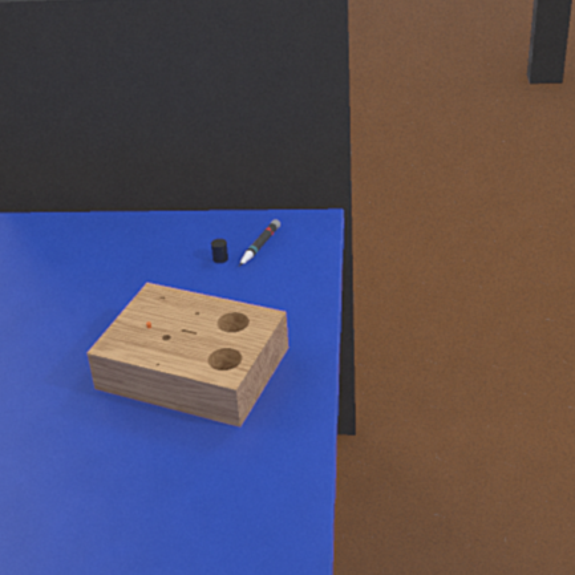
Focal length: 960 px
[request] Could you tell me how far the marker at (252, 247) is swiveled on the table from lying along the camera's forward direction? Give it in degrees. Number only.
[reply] 28
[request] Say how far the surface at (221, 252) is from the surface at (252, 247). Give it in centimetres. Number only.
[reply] 5
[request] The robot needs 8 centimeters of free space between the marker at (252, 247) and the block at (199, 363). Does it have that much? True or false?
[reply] True
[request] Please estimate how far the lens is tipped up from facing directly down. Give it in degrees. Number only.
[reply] 53
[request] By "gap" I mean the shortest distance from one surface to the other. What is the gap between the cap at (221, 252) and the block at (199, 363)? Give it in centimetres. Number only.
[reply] 14
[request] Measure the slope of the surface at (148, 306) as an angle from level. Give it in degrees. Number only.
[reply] 0
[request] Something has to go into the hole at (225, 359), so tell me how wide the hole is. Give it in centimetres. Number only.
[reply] 4
